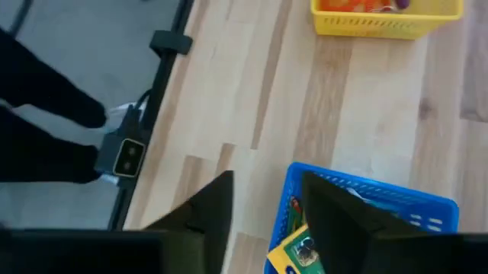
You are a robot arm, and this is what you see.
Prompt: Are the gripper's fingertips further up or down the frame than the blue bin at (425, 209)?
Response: up

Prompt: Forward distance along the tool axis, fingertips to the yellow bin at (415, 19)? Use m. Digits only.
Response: 0.191

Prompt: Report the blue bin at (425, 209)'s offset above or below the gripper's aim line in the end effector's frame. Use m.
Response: 0.090 down

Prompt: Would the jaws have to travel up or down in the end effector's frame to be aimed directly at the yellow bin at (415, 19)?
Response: up

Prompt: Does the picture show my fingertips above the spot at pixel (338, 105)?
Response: no

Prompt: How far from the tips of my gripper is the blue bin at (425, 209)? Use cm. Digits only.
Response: 20.9

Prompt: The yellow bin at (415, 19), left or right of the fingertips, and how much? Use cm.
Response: 16.9 to the right

